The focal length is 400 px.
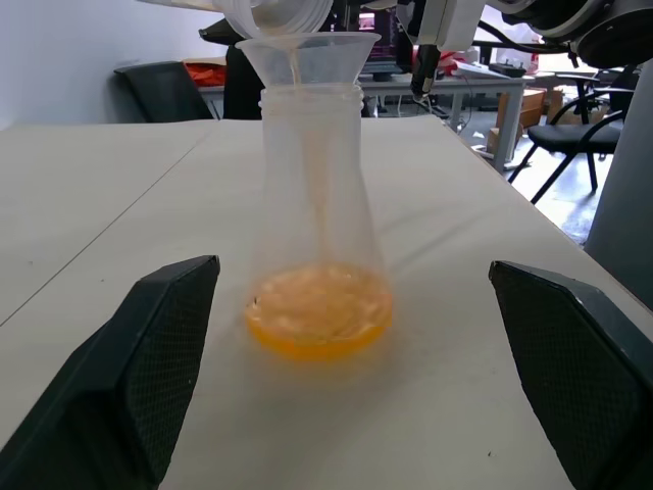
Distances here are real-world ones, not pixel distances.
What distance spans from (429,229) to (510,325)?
26.6cm

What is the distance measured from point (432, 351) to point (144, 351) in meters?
0.178

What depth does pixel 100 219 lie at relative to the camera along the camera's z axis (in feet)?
1.266

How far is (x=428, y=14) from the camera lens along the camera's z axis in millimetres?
182

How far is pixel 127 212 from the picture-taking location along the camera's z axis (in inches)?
15.74

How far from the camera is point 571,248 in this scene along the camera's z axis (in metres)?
0.323

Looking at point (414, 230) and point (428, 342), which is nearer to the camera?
point (428, 342)

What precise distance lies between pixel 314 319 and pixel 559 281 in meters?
0.161

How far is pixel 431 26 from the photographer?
186 millimetres

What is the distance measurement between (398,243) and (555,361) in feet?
0.834

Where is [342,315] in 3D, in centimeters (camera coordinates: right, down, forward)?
(1.0, 3.9, 22.9)

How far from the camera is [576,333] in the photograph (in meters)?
0.069

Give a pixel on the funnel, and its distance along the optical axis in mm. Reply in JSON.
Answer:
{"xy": [304, 61], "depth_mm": 160}

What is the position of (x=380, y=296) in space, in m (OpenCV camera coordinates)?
(0.034, 0.030, 0.244)

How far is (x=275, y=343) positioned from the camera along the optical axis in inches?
8.48

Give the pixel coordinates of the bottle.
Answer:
(314, 218)

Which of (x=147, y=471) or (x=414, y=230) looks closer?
(x=147, y=471)

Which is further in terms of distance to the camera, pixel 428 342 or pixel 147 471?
pixel 428 342

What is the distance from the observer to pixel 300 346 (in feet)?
0.688
